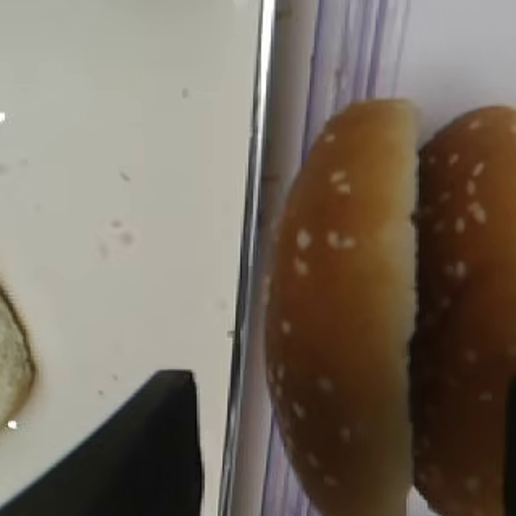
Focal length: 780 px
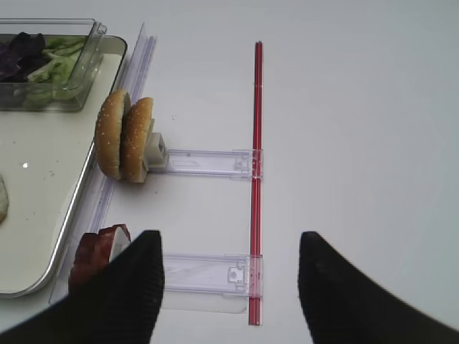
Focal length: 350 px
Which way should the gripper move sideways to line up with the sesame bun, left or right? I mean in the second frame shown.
left
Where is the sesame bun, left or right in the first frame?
right
